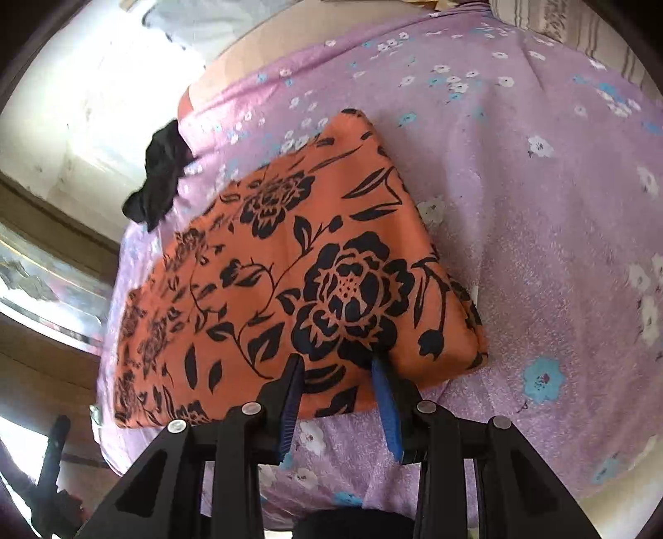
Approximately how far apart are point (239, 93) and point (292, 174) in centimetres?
44.5

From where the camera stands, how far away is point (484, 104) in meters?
0.153

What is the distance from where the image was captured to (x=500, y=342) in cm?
10.3

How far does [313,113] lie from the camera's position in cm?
31.5

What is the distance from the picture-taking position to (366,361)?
0.386 ft

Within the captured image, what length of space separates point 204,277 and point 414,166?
0.698ft

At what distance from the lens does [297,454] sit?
0.137 m

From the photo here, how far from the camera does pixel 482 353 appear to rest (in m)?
0.087

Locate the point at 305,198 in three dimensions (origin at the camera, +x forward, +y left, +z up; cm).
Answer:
(18.3, 2.3, 7.0)

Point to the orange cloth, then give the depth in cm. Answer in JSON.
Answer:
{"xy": [290, 257], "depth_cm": 16.9}

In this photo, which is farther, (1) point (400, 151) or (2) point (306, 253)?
(1) point (400, 151)

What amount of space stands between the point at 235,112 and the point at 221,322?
1.821 ft

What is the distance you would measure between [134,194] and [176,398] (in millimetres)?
684

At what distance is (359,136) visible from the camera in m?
0.192

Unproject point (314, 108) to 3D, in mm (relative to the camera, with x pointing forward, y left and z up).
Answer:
(322, 33, 283)

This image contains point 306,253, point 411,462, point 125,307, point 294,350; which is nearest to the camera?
point 411,462

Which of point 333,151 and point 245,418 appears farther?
point 333,151

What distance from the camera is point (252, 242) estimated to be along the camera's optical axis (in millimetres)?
200
